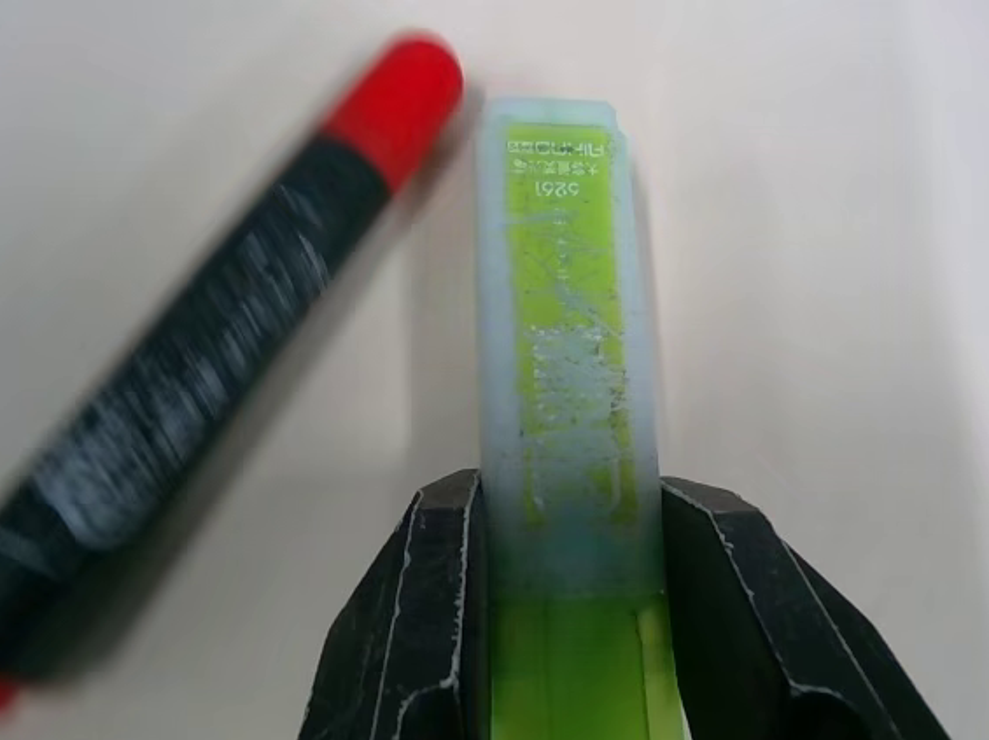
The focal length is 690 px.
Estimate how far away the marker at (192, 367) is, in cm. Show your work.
Real span ~ 1.5 cm
Endpoints: (149, 332), (239, 404)
Apparent span = sqrt((239 - 149)**2 + (404 - 332)**2) = 115 px
Distance = focal length * real span / apparent span = 690 * 1.5 / 115 = 9.0 cm
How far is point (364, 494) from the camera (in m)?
0.107
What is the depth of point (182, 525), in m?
0.100
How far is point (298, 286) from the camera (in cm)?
10.4
